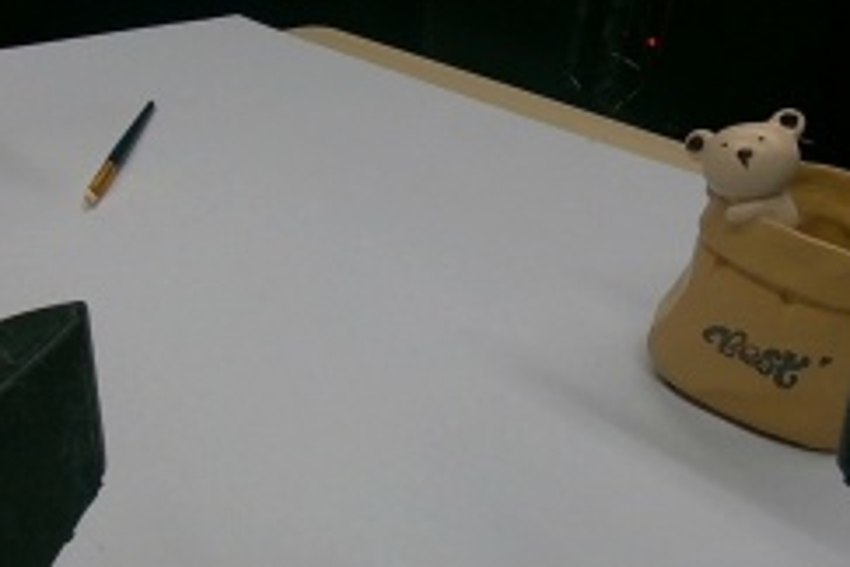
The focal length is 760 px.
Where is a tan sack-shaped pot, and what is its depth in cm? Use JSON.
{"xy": [806, 320], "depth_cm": 23.6}
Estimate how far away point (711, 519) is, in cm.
23.1
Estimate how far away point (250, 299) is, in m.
0.321
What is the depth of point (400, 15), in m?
1.580
